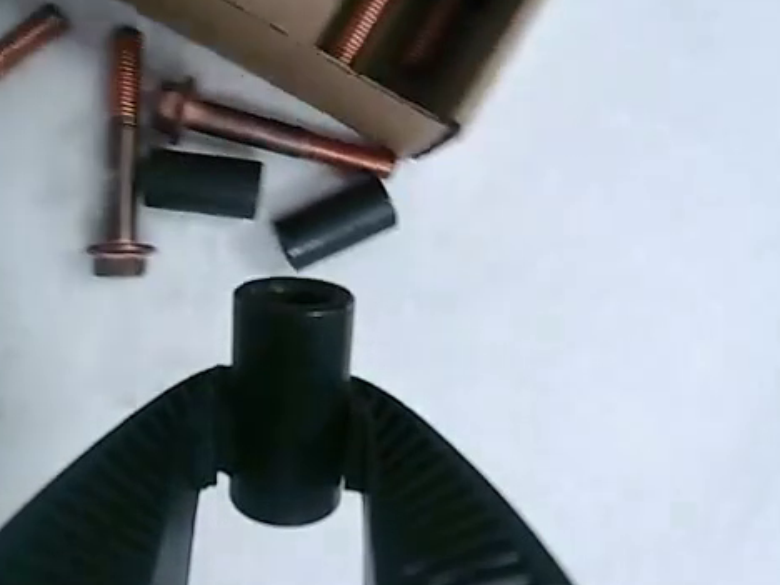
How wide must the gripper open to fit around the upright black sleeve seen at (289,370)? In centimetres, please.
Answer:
2.1 centimetres.
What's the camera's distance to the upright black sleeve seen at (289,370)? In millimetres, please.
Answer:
121 millimetres.
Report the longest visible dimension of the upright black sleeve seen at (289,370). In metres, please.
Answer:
0.043 metres.
